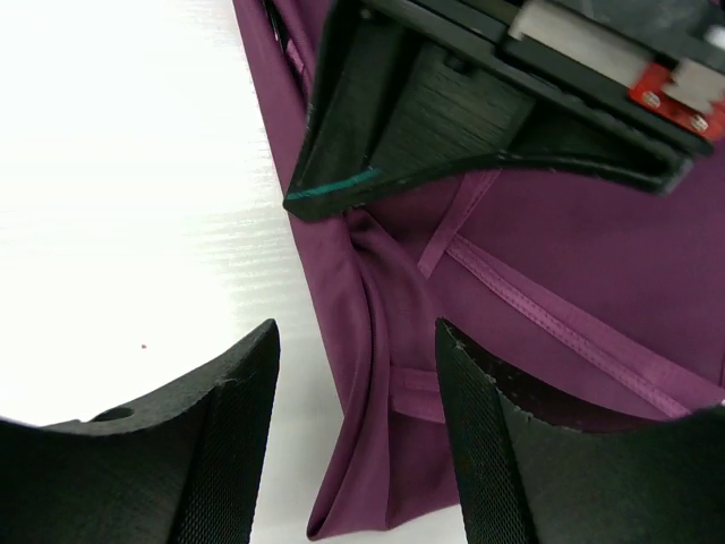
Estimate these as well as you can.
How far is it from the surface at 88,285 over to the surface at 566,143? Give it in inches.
Just about 6.9 in.
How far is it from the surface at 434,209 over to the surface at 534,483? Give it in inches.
Just about 5.7 in.
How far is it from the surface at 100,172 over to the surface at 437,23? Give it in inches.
Just about 5.6 in.
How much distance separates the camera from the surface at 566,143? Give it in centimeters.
The surface at 566,143 sits about 10.7 cm away.
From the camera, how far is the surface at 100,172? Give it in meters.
The surface at 100,172 sits about 0.175 m away.
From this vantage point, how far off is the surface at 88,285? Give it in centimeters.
17.5 cm.
